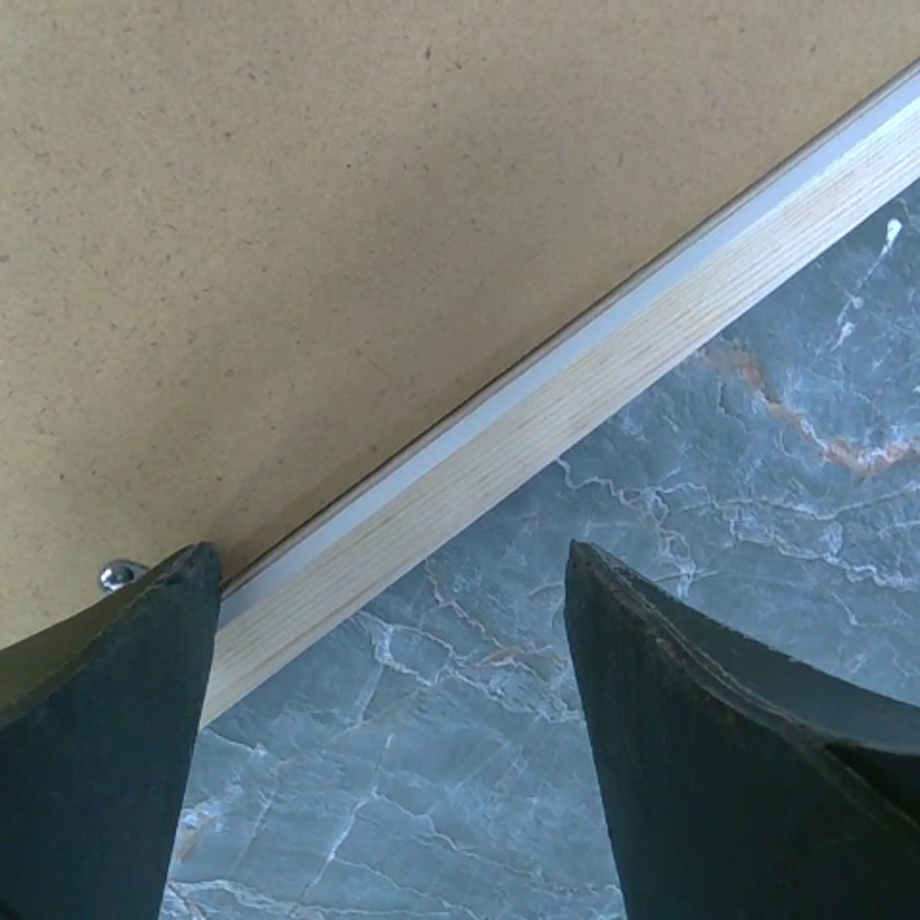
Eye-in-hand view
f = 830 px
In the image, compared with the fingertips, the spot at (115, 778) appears lower.
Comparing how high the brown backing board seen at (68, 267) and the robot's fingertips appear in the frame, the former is higher.
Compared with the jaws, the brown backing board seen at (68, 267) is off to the left.
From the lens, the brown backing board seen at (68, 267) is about 13.5 cm away.
